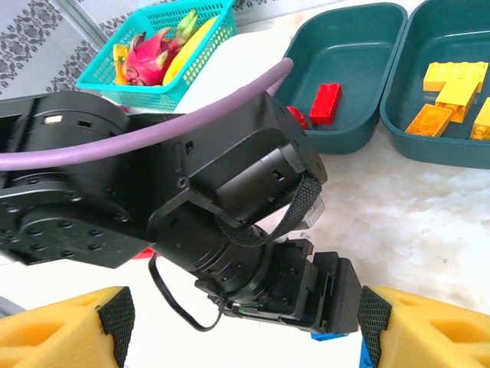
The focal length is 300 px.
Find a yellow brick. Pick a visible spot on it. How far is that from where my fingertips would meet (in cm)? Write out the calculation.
Where the fingertips would meet: pixel (247, 301), depth ≈ 9.3 cm
Yellow brick: pixel (456, 96), depth ≈ 35.0 cm
Forward = object depth - fingertip depth = 35.0 - 9.3 = 25.7 cm
Right of the fingertips ≈ 24.8 cm
Down from the fingertips ≈ -14.2 cm
Total distance = √(forward² + right² + down²) = √(25.7² + 24.8² + (-14.2)²) = 38.4 cm
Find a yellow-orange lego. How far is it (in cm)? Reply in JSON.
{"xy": [439, 73], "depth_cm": 38.5}
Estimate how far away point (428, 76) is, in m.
0.39
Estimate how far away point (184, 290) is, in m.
0.42
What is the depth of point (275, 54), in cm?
55.2
